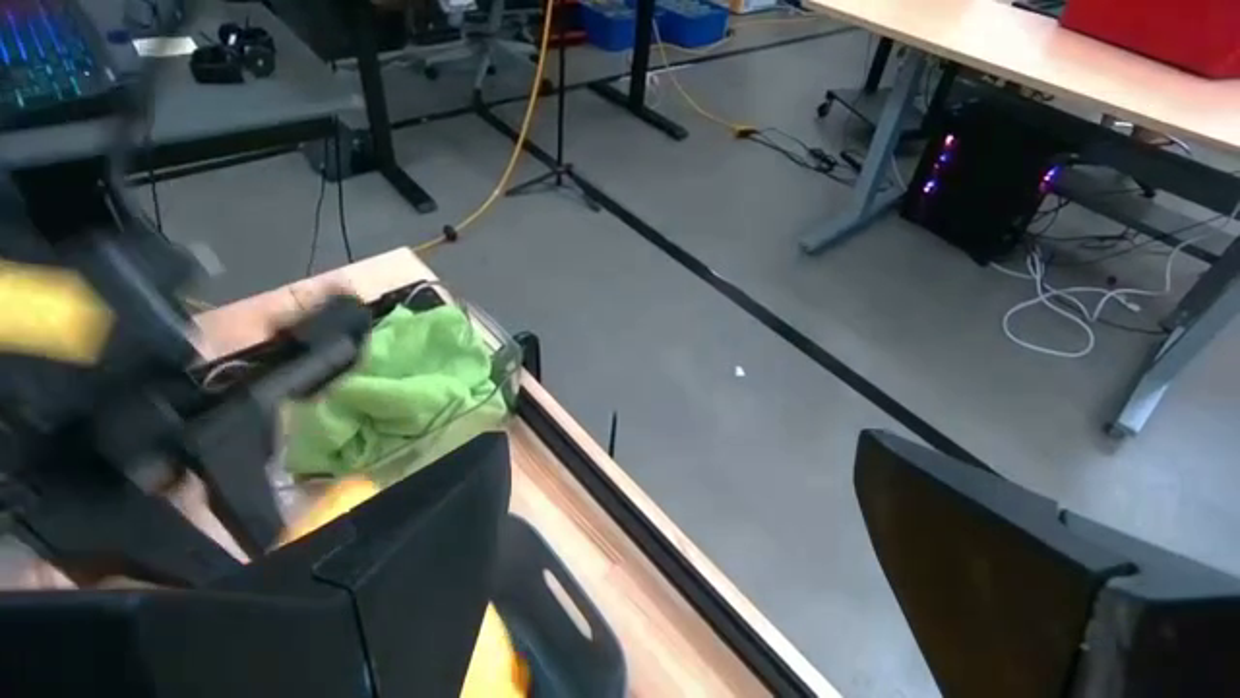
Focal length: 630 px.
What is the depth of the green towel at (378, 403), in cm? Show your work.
Actual size ~ 20.9 cm
Edge pixels: (289, 451), (486, 346)
Apparent size = sqrt((486 - 289)**2 + (451 - 346)**2) = 223 px
Depth = focal length * actual size / apparent size = 630 * 20.9 / 223 = 59.0 cm
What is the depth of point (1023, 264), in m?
2.739
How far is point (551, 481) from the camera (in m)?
0.637
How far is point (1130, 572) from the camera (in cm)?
6.1
